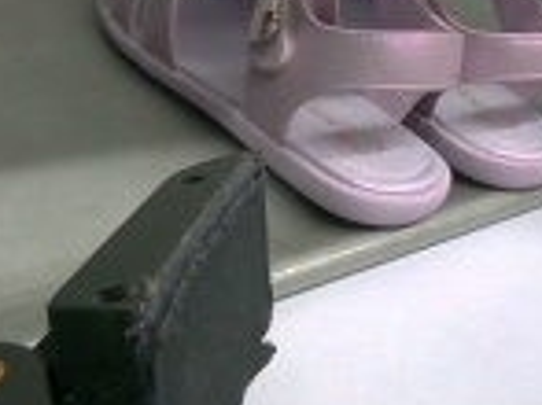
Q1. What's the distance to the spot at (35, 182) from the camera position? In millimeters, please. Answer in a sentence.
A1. The camera is 249 mm from the spot at (35, 182).

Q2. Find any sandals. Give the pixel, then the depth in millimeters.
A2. (348, 60), 231 mm

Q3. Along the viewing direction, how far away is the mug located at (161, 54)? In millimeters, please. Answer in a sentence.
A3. I can't find the mug in this picture.

